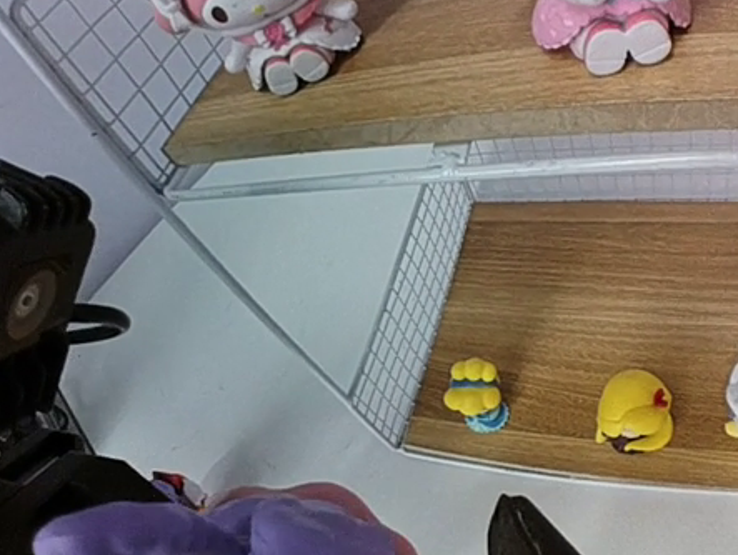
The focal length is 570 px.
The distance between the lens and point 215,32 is 14.1 cm.
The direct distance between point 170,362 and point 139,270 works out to 14.8 cm.
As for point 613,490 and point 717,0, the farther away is point 613,490.
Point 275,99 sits 16.0 cm from the camera.
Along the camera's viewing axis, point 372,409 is 31.6 cm out.
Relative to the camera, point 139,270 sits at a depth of 58.1 cm.
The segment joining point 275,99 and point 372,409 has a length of 20.3 cm.
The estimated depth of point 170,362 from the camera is 48.1 cm.
